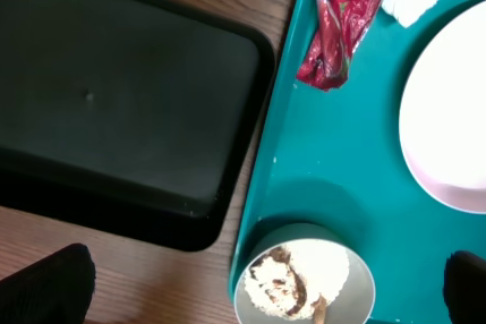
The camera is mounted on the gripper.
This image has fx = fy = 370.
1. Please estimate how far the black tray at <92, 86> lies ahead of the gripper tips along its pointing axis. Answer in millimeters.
around 211 mm
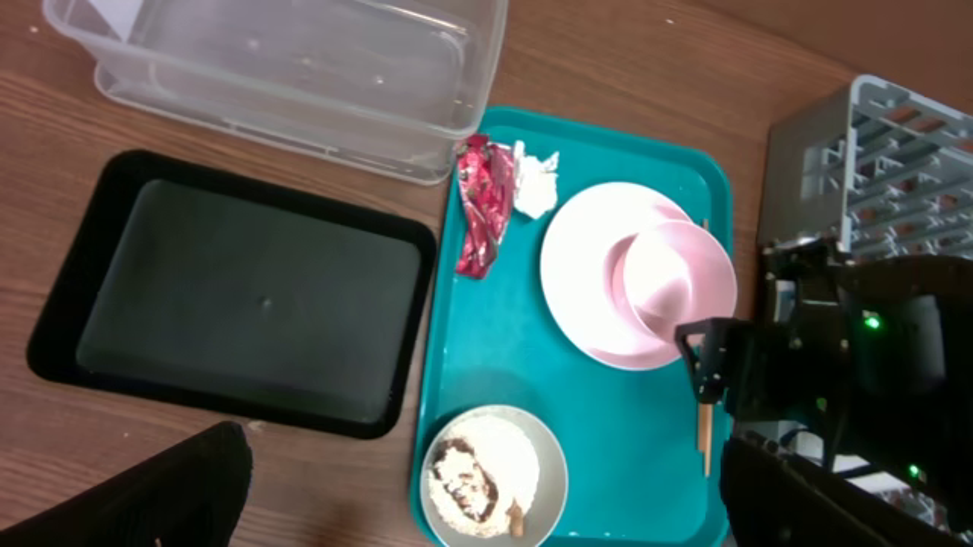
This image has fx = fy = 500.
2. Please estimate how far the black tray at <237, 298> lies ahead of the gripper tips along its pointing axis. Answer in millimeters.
around 299 mm
